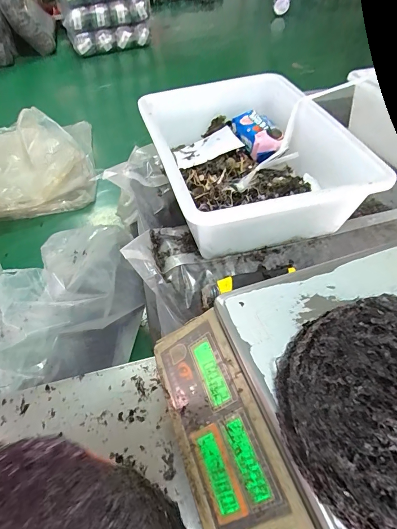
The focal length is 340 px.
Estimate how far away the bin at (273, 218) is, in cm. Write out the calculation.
Endpoints: (180, 209), (390, 166)
Actual size ≈ 36.5 cm
Size in the image = √((390 − 180)² + (209 − 166)²) = 214 px
Depth = focal length × actual size ÷ size in the image = 340 × 36.5 ÷ 214 = 58.0 cm
